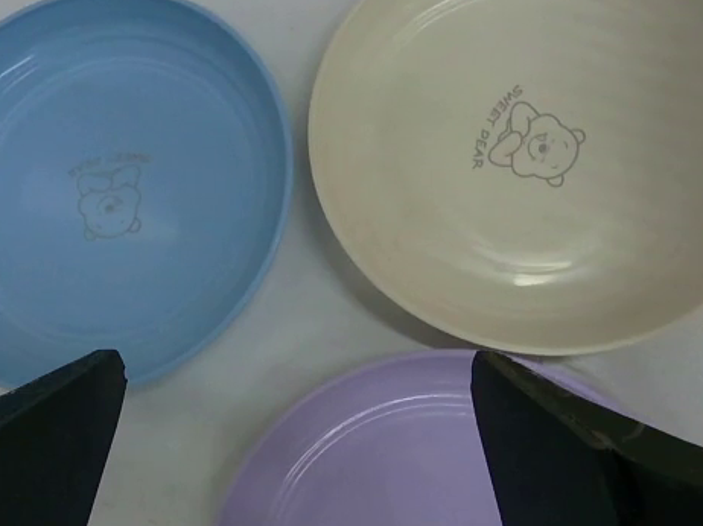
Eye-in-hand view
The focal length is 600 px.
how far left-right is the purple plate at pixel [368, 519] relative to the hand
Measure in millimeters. right: 23
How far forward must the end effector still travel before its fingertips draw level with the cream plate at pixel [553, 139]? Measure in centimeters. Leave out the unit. 14.7
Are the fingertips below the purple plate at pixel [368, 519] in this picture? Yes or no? no
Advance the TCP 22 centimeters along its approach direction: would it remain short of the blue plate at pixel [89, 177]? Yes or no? no
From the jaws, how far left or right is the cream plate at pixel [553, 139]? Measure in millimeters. right: 110
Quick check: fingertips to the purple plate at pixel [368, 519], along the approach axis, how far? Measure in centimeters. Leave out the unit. 0.6
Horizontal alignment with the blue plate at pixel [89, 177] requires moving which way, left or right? left
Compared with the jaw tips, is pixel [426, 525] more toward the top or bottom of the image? bottom
